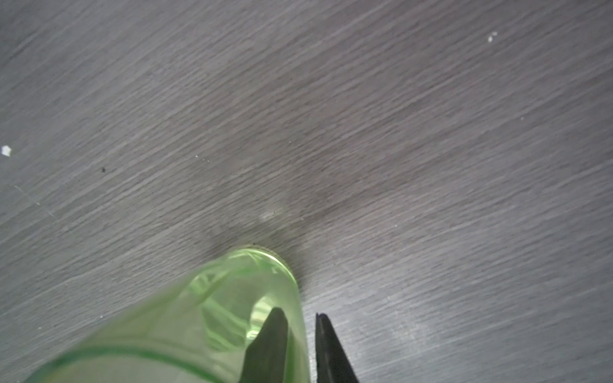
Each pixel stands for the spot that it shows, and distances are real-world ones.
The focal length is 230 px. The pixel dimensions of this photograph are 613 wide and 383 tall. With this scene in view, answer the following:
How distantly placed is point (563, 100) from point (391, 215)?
0.333 ft

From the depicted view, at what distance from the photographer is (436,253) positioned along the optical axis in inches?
5.25

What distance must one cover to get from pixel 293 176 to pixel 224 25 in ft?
0.304

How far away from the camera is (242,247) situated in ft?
0.472

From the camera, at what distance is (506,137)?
12.5 centimetres

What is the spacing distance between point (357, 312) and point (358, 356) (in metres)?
0.027

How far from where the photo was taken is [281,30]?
0.131 metres

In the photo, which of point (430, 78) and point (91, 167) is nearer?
point (430, 78)

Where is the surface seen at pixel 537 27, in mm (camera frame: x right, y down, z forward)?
(117, -78, 120)

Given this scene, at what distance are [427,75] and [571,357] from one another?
0.168 m

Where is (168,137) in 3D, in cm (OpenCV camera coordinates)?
(-8.7, -3.2, 14.2)

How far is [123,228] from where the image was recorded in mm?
150

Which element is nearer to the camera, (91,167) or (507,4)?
(507,4)

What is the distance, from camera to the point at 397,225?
134 mm

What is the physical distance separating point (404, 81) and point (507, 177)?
0.074 m

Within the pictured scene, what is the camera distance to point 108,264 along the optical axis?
154 millimetres

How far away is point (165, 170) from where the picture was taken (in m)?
0.144

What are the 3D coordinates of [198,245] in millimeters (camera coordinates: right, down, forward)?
(-70, 33, 146)

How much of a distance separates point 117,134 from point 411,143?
18.2 cm

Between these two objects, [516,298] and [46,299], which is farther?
[46,299]

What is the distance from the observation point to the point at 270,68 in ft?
0.438
